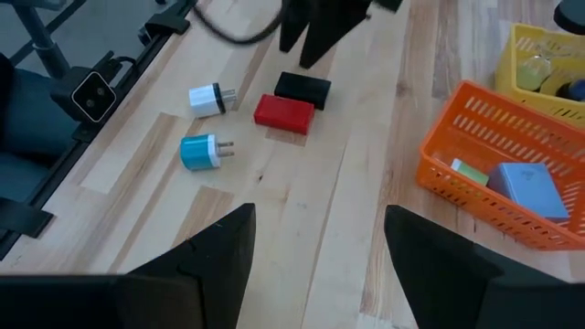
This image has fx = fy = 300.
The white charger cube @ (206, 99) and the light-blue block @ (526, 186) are 0.329 metres apart.
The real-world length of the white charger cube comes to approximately 0.054 metres.
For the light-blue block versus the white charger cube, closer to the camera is the light-blue block.
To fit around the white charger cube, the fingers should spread 0.034 metres.
